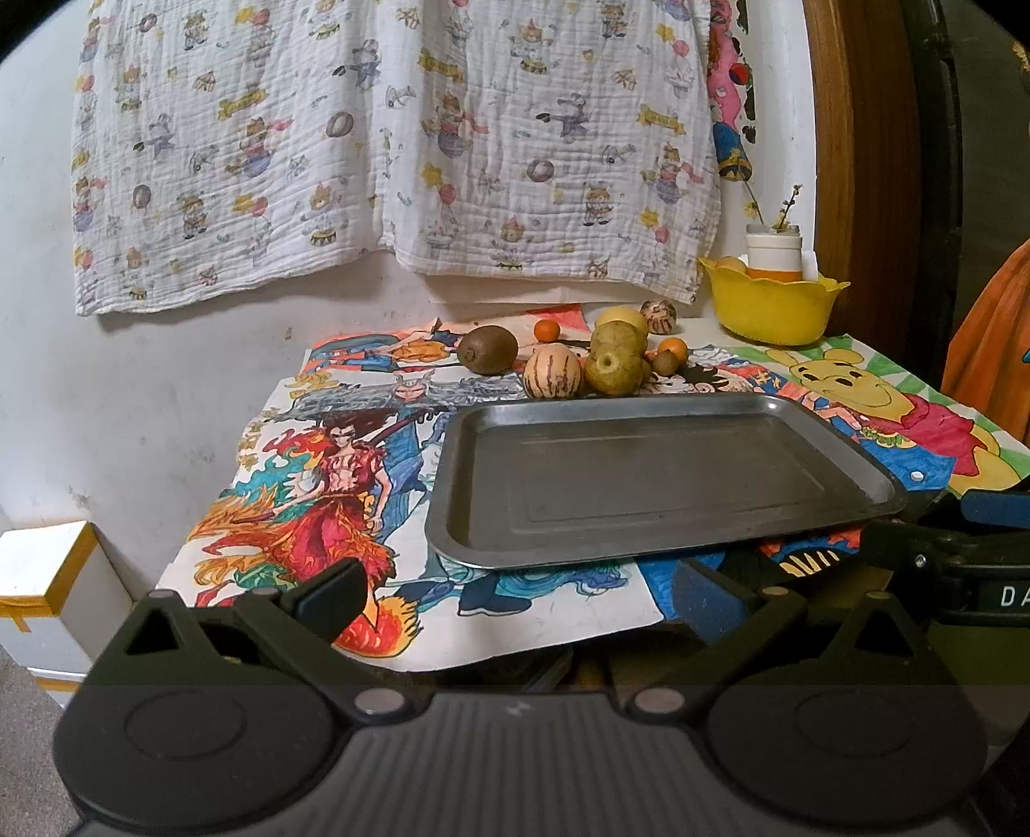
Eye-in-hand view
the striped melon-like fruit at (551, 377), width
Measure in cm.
Roughly 5.0 cm.
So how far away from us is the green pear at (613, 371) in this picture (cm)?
Looks like 39.0 cm.
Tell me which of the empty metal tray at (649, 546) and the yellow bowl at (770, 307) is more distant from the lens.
The farther one is the yellow bowl.
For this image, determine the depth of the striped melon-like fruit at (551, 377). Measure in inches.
The depth is 15.5 in.
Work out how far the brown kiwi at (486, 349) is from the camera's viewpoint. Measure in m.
Maybe 0.472 m.
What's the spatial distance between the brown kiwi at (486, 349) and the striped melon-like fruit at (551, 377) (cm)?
roughly 10.6 cm
